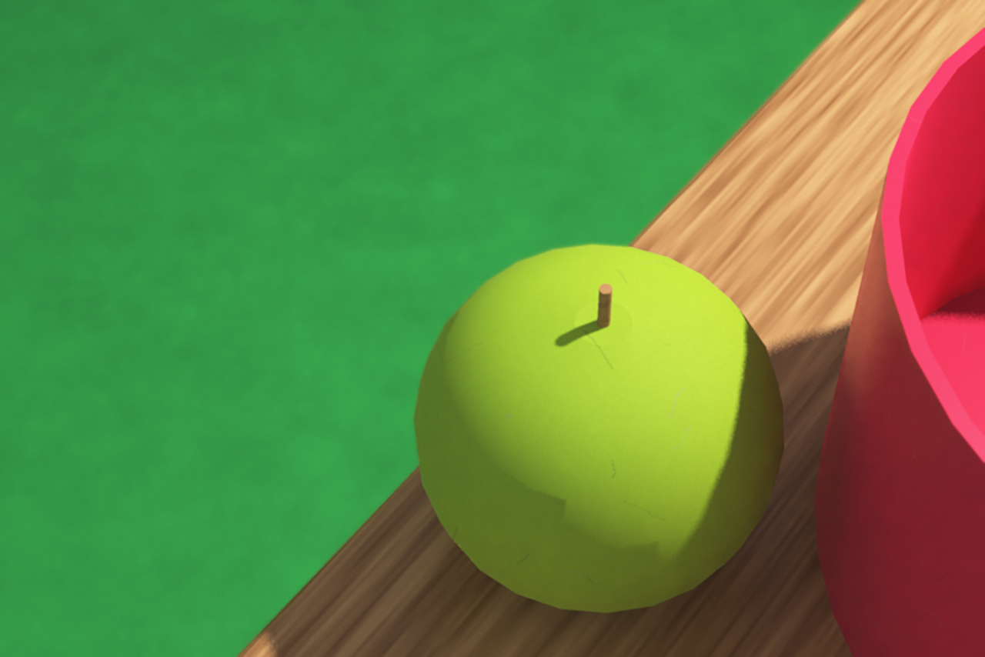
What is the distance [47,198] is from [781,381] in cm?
113.6

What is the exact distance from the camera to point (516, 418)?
0.879 feet

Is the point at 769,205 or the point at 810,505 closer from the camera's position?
the point at 810,505

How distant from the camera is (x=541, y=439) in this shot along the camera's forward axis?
0.266 meters

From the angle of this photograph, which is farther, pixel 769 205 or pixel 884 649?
pixel 769 205

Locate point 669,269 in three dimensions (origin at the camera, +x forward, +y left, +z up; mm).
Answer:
(288, -35, 12)

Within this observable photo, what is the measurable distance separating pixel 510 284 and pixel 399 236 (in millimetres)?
1045

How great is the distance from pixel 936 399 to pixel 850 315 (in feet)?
0.433

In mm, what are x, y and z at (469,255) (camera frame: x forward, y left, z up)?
(1310, 21, 67)

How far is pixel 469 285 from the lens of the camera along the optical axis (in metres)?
1.288

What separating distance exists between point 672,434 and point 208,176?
116.5cm

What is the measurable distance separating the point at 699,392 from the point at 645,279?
0.027 m

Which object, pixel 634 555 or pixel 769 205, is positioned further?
pixel 769 205

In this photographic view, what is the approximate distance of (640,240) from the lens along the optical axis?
379 millimetres

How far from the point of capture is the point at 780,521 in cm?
32.6

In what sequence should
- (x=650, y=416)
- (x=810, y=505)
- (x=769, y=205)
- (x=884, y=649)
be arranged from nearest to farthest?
(x=650, y=416) < (x=884, y=649) < (x=810, y=505) < (x=769, y=205)

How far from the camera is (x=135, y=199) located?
1.362 m

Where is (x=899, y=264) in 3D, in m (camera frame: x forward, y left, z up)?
(0.248, -0.070, 0.011)

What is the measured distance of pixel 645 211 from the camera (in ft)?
4.387

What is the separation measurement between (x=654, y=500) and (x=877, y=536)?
0.146ft

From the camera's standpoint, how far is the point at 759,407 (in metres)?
0.278

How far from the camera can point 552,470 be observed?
0.266 meters

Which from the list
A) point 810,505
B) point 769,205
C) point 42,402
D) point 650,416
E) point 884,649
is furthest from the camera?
point 42,402
